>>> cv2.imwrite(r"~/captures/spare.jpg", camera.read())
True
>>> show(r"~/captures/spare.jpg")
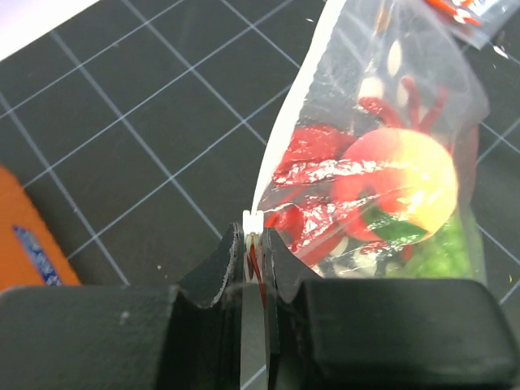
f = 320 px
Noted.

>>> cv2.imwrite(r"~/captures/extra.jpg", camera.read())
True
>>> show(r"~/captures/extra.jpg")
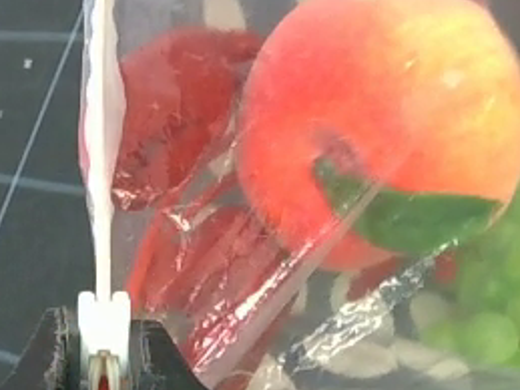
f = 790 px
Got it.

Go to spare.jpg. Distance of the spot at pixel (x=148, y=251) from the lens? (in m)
approximately 0.338 metres
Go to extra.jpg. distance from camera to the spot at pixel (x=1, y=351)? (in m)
approximately 0.422 metres
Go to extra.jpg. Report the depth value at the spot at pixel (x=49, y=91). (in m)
approximately 0.493 metres
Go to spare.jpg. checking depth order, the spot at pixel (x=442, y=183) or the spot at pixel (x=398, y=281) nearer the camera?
the spot at pixel (x=398, y=281)
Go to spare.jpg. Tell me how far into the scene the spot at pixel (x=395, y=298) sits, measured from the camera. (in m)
approximately 0.033 metres
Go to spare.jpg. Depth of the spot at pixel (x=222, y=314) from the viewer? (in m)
approximately 0.067 metres
